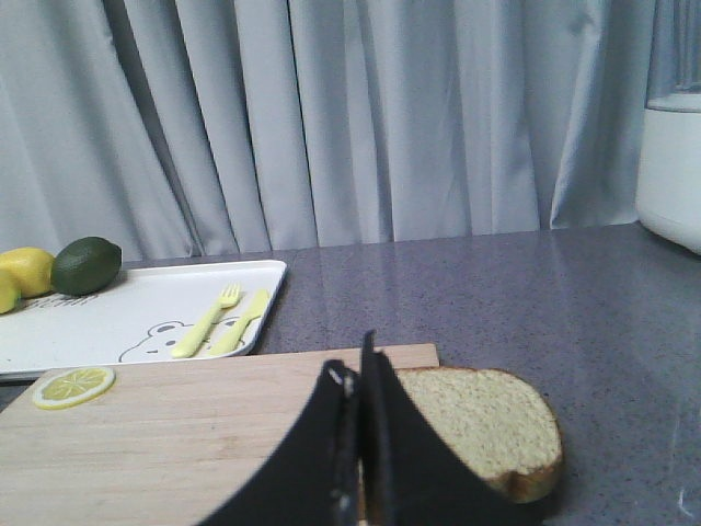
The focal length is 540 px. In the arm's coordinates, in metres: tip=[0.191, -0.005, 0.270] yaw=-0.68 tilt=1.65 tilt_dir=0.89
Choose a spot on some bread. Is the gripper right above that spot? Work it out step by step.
Bread: at (490, 415)
Going straight down, the gripper lands: below the picture
Gap right in the picture ~ 0.065 m
Gap up in the picture ~ 0.179 m
Picture right, in the arm's axes = (cos(yaw), sin(yaw)) = (cos(-0.68), sin(-0.68)) = (0.778, -0.629)
Picture up, in the arm's axes = (-sin(yaw), cos(yaw)) = (0.629, 0.778)
Move = gap right * picture right + gap up * picture up = 0.065 * (0.778, -0.629) + 0.179 * (0.629, 0.778) = (0.163, 0.098) m
New position = tip + move = (0.191, -0.005) + (0.163, 0.098) = (0.354, 0.093) m
Length of the move = sqrt(0.163**2 + 0.098**2) = 0.190 m
Lined up (within 0.02 m)? 0.190 >= 0.02, so no
